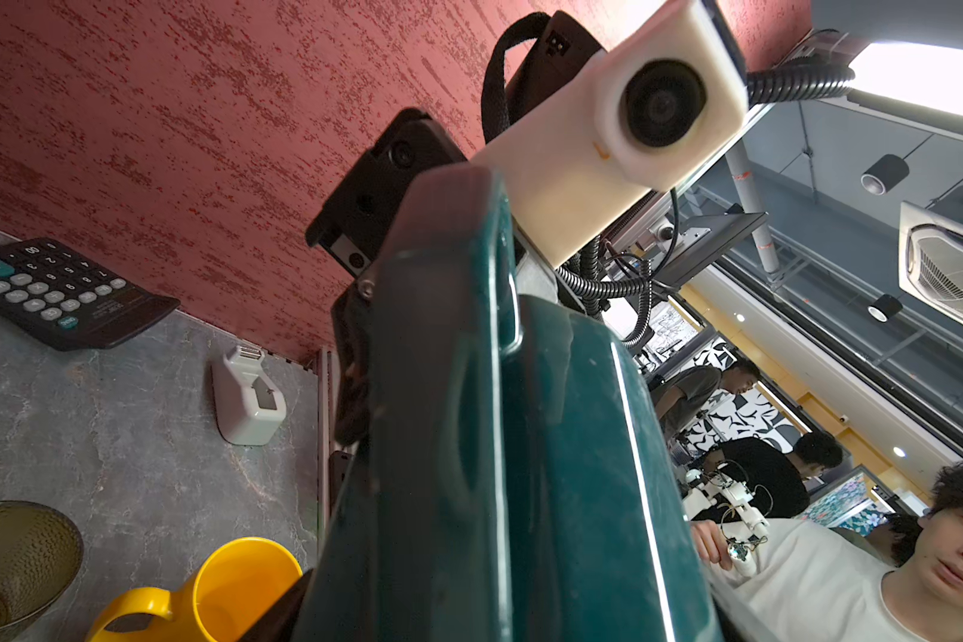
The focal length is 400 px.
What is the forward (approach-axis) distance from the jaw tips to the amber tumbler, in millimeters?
About 123 millimeters.

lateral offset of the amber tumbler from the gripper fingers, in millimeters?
Left: 316 millimeters.

